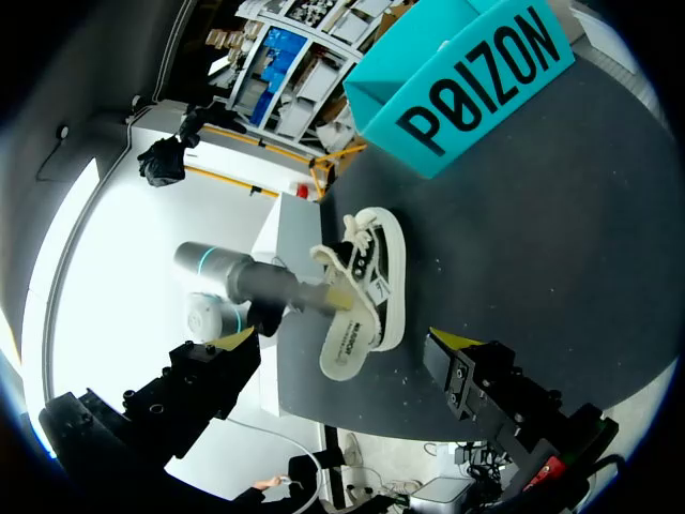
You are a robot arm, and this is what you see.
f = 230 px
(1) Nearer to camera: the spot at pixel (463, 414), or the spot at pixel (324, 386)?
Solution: The spot at pixel (463, 414)
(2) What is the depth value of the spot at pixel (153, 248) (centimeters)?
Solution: About 136 centimetres
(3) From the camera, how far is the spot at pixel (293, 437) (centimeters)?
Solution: About 131 centimetres
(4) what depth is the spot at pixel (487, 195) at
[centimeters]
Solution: About 26 centimetres
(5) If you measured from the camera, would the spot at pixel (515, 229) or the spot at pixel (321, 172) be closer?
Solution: The spot at pixel (515, 229)
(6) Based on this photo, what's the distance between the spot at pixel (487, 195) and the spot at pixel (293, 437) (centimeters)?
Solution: About 194 centimetres
